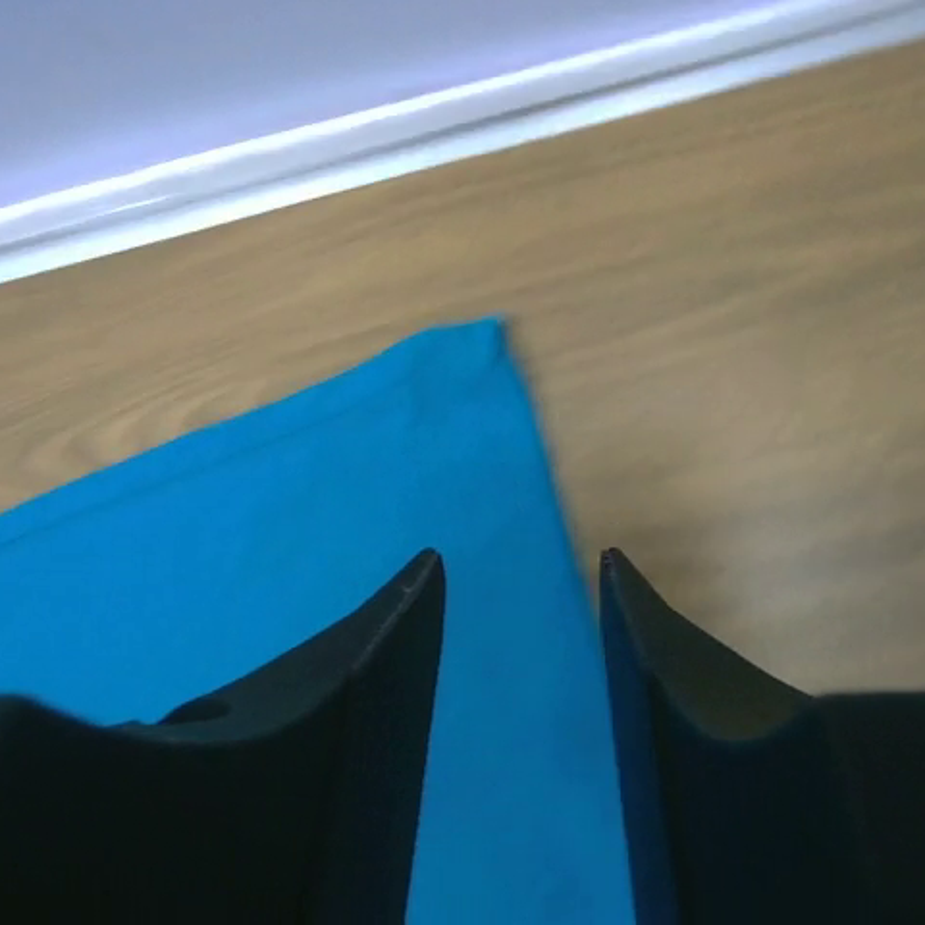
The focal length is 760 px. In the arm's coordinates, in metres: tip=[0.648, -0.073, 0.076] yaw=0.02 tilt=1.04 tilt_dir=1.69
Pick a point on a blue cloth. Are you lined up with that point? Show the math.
Blue cloth: at (112, 598)
Where the gripper would land if lowered straight down: (562, 573)
Gap right in the picture ≈ -0.135 m
Gap up in the picture ≈ -0.006 m
Picture right, in the arm's axes = (cos(yaw), sin(yaw)) = (cos(0.02), sin(0.02)) = (1.000, 0.020)
Picture up, in the arm's axes = (-sin(yaw), cos(yaw)) = (-0.020, 1.000)
Move = gap right × picture right + gap up × picture up = -0.135 × (1.000, 0.020) + (-0.006) × (-0.020, 1.000) = (-0.135, -0.009) m
Target = tip + move = (0.648, -0.073) + (-0.135, -0.009) = (0.513, -0.082) m
Length of the move = √((-0.135)² + (-0.009)²) = 0.135 m
Lined up (within 0.02 m)? 0.135 ≥ 0.02, so no
